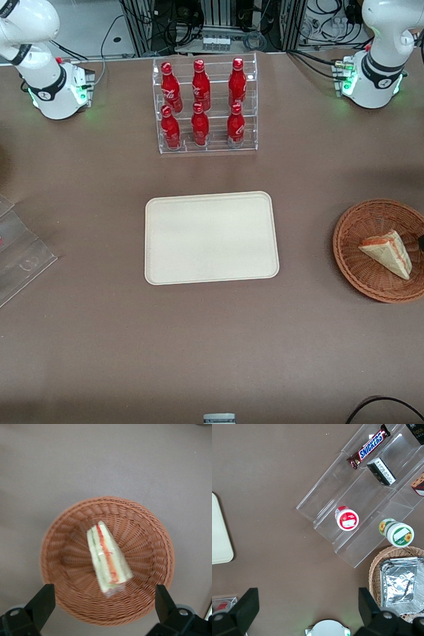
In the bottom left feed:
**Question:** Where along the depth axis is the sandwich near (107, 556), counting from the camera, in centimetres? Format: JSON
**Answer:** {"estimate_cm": 32.4}

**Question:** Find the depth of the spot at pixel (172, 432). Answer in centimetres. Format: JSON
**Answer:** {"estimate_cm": 37.9}

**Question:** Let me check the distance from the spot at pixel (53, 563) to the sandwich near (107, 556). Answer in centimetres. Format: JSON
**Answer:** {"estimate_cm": 14.7}

